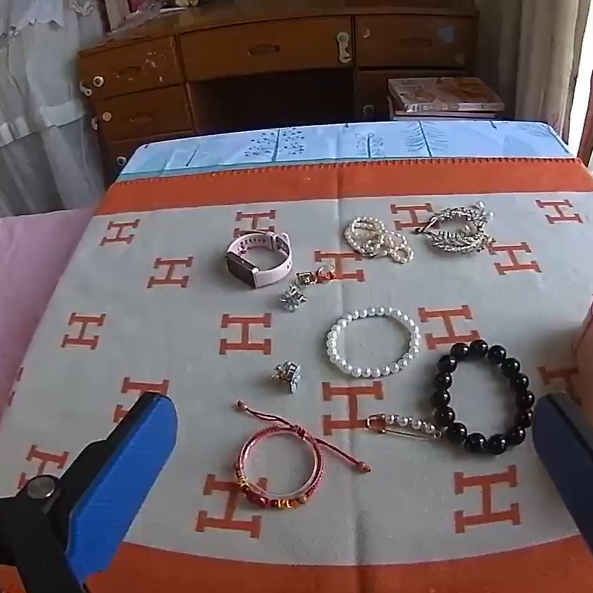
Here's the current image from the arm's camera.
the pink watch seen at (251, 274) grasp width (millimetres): 66
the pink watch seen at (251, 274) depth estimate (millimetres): 396
